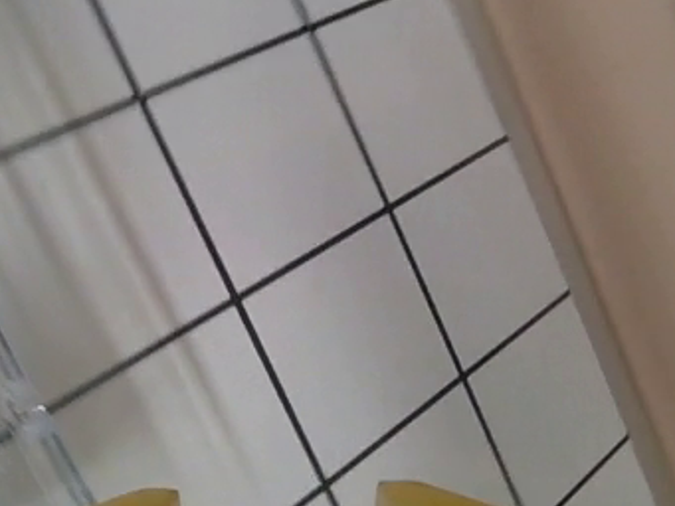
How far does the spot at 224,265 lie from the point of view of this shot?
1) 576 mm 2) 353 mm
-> 2
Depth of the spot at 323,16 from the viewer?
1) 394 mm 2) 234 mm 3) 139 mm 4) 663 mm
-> 1
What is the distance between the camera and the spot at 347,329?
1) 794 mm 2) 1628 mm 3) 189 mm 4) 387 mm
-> 4
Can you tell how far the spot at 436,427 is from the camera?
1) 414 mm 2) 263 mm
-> 1
